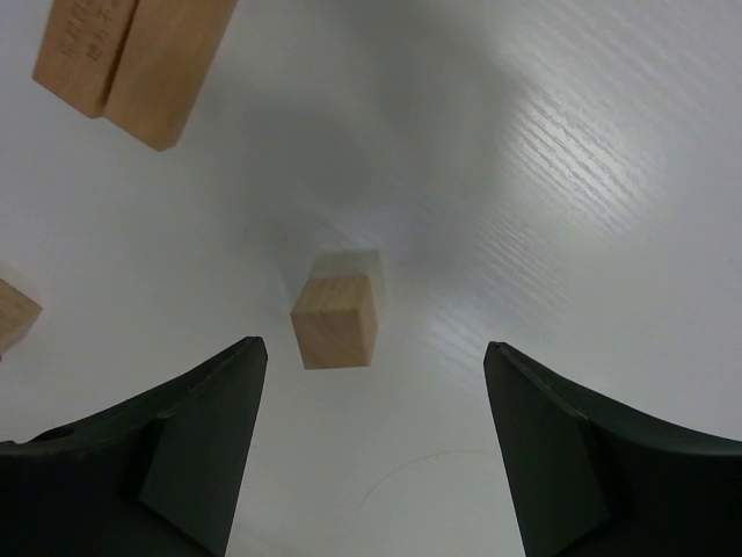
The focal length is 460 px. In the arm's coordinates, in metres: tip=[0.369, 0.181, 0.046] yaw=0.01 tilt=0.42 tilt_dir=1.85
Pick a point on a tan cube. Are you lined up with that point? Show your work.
Tan cube: pixel (333, 316)
Going straight down, the gripper lands at: (388, 270)
Error right in the image ~ -0.019 m
Error up in the image ~ -0.009 m
Image right, in the arm's axes = (cos(yaw), sin(yaw)) = (cos(0.01), sin(0.01)) = (1.000, 0.010)
Image up, in the arm's axes = (-sin(yaw), cos(yaw)) = (-0.010, 1.000)
Move = error right * image right + error up * image up = -0.019 * (1.000, 0.010) + (-0.009) * (-0.010, 1.000) = (-0.019, -0.009) m
Goal = tip + move = (0.369, 0.181) + (-0.019, -0.009) = (0.350, 0.172) m
Distance to move = sqrt((-0.019)**2 + (-0.009)**2) = 0.021 m
Lined up (within 0.02 m)? 0.021 >= 0.02, so no
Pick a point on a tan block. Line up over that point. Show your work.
Tan block: pixel (86, 31)
Going straight down, the gripper lands at: (388, 270)
Error right in the image ~ -0.107 m
Error up in the image ~ 0.095 m
Image right, in the arm's axes = (cos(yaw), sin(yaw)) = (cos(0.01), sin(0.01)) = (1.000, 0.010)
Image up, in the arm's axes = (-sin(yaw), cos(yaw)) = (-0.010, 1.000)
Move = error right * image right + error up * image up = -0.107 * (1.000, 0.010) + 0.095 * (-0.010, 1.000) = (-0.108, 0.094) m
Goal = tip + move = (0.369, 0.181) + (-0.108, 0.094) = (0.261, 0.275) m
Distance to move = sqrt((-0.108)**2 + 0.094**2) = 0.143 m
Lined up already (within 0.02 m)? 0.143 >= 0.02, so no
